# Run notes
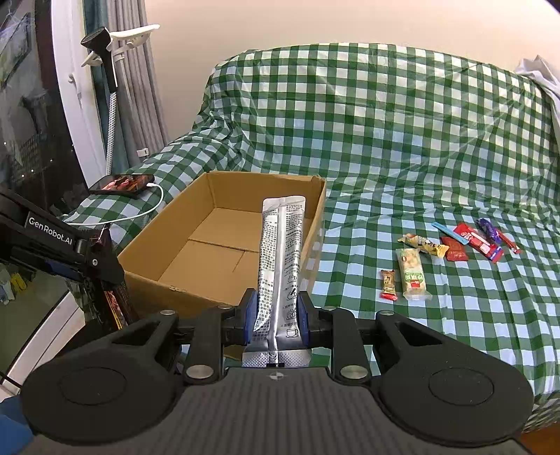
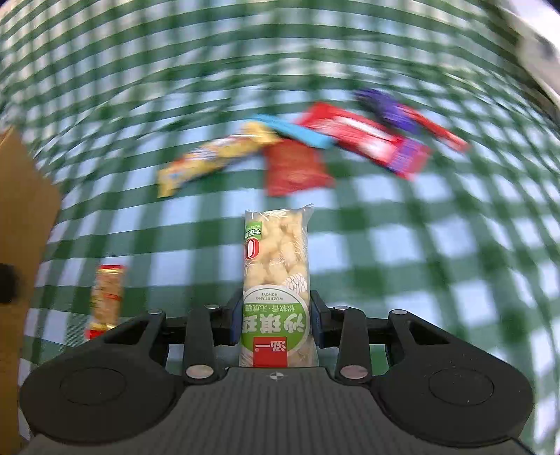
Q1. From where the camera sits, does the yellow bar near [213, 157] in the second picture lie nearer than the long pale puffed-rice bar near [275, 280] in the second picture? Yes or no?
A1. no

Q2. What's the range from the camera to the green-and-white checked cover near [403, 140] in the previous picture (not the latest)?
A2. 26.6 in

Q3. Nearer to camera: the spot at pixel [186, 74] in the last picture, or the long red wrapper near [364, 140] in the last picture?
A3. the long red wrapper near [364, 140] in the last picture

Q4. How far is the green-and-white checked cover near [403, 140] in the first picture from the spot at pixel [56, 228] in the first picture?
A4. 31.5 in

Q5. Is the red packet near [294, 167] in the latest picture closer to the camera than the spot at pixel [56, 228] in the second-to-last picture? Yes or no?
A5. no

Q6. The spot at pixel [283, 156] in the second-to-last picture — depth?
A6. 32.0 in

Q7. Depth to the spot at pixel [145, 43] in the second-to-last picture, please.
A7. 32.9 in

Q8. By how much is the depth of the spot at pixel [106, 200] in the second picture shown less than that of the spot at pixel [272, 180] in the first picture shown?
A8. 12.4 in

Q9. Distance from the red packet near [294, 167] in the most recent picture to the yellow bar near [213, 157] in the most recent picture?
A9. 3.1 in

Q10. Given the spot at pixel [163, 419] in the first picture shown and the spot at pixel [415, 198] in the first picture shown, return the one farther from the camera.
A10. the spot at pixel [415, 198] in the first picture shown

